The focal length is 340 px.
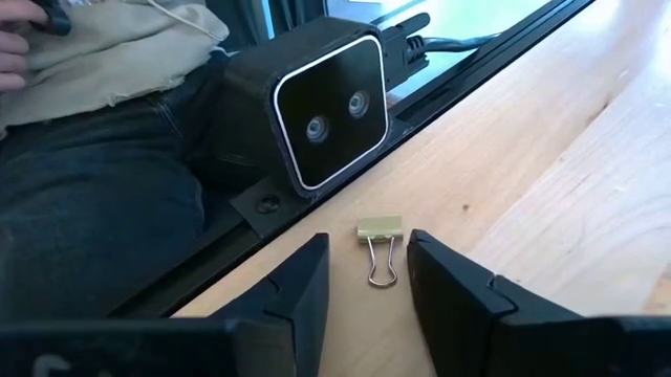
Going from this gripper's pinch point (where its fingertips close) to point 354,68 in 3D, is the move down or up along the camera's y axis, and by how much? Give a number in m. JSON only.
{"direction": "up", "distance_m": 0.057}

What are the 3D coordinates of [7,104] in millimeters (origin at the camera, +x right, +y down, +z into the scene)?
(-305, -77, 309)

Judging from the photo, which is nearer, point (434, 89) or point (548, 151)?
point (548, 151)

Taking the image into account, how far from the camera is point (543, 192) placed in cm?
12.5

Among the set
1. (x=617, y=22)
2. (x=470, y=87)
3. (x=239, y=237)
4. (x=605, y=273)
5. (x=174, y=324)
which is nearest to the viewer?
(x=174, y=324)

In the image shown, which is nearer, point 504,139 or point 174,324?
point 174,324

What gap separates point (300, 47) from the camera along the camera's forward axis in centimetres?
10.3

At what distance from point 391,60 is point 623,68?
124 millimetres

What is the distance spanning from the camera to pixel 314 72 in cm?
10.0

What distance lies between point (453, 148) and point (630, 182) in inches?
2.50

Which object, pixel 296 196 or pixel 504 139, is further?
pixel 504 139

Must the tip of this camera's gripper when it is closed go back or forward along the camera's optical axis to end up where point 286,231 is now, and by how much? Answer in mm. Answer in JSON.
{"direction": "forward", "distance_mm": 19}

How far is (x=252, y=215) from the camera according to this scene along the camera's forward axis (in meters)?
0.131

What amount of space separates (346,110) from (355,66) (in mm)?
14

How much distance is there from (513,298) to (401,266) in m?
0.049

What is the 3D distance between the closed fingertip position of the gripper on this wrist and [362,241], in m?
0.012

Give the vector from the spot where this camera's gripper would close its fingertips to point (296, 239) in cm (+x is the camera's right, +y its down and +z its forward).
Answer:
(-2.7, 0.0, 1.6)

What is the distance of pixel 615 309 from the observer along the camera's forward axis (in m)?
0.096

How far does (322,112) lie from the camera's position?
0.357 feet

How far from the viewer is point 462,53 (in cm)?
19.4

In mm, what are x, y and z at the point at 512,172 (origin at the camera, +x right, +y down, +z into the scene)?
(66, -7, 133)

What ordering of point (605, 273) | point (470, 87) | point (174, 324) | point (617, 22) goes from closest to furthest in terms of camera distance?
point (174, 324) < point (605, 273) < point (470, 87) < point (617, 22)

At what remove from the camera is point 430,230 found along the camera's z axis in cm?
12.0

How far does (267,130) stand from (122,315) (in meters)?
0.079

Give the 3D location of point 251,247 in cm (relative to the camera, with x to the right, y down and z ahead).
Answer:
(-3.3, 2.1, 12.5)

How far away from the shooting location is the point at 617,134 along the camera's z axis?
0.457 feet

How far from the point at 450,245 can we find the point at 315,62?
73 millimetres
